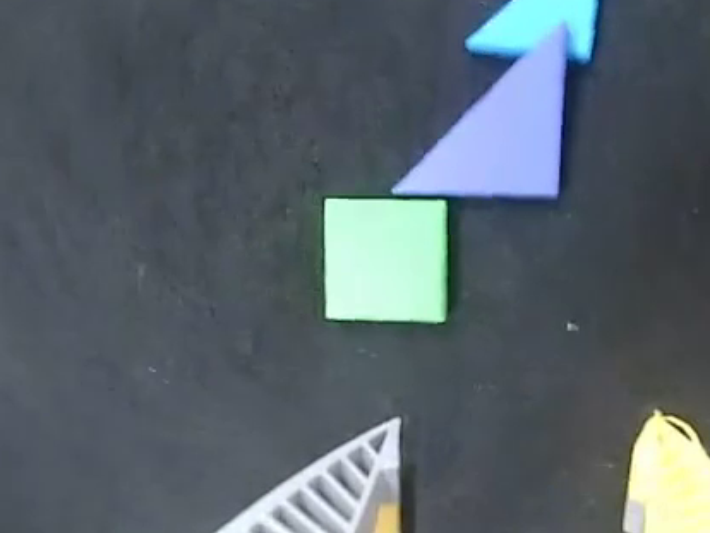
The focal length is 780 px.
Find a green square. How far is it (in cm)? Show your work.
Location: (386, 261)
Edge pixels: (323, 260), (448, 260)
Size in pixels = 448 - 323 = 125 px
Real size ≈ 3.6 cm
Depth = focal length × real size / size in pixels = 780 × 3.6 / 125 = 22.5 cm
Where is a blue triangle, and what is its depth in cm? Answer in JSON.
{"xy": [551, 2], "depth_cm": 21.5}
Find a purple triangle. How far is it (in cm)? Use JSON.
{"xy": [505, 139], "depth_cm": 21.9}
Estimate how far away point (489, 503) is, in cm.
24.0
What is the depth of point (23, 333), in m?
0.246
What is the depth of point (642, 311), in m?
0.228
